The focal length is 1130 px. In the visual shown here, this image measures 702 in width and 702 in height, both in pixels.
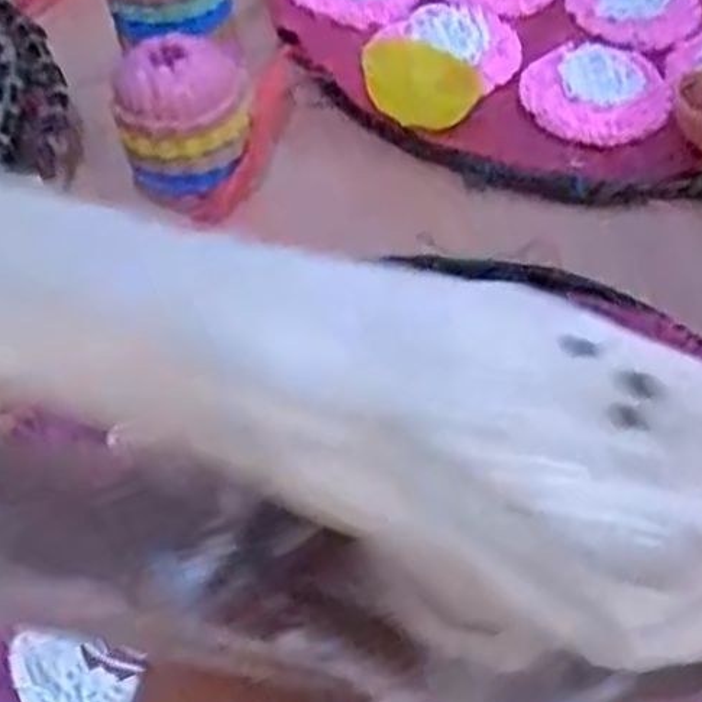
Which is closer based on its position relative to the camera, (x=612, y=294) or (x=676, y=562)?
(x=676, y=562)

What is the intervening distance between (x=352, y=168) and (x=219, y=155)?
0.067m

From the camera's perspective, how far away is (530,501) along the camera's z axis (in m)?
0.151

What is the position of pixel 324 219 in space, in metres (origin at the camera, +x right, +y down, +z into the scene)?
(-0.011, -0.064, 0.574)

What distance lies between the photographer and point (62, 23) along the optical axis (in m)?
0.666

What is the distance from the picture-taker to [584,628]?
0.492 ft

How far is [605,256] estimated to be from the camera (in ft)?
1.793

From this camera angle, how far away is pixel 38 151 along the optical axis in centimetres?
57.4

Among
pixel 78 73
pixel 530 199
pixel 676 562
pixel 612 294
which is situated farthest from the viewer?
pixel 78 73

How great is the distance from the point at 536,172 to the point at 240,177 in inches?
5.76

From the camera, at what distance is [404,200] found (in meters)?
0.577

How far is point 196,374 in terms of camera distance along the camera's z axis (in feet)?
0.479

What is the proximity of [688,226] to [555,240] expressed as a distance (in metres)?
0.067

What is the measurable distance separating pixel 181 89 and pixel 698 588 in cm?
43.7

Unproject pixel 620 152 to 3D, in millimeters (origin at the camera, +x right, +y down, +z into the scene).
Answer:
(141, -103, 590)

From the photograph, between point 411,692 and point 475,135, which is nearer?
point 411,692

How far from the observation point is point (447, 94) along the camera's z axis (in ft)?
1.982

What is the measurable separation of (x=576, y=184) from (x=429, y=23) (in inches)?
5.50

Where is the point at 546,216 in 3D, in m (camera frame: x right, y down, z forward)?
(0.098, -0.067, 0.565)

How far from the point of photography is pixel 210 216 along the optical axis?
1.875 feet

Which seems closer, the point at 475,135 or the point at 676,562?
the point at 676,562

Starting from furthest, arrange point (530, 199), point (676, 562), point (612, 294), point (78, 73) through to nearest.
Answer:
point (78, 73)
point (530, 199)
point (612, 294)
point (676, 562)

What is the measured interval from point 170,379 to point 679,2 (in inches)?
23.55
